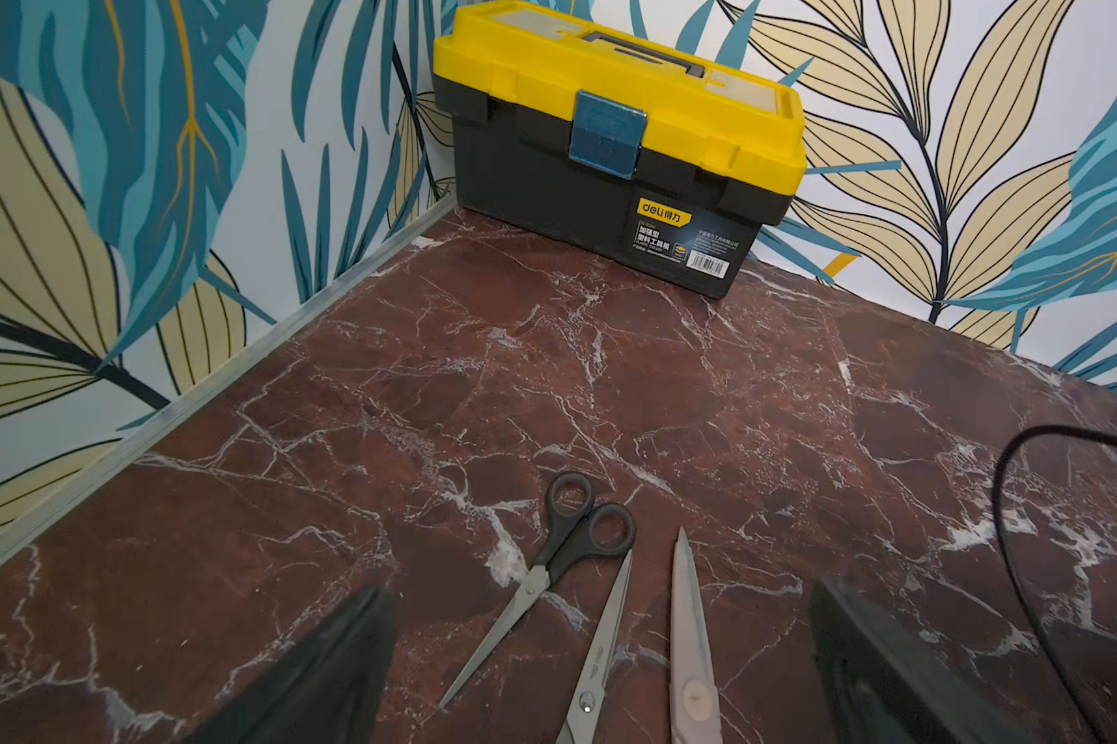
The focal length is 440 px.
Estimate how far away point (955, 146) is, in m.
0.48
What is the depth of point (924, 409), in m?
0.44
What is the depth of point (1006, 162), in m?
0.48
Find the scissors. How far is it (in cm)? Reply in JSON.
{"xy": [573, 542], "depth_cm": 26.7}
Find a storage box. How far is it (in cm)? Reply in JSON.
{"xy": [625, 146], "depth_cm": 40.2}
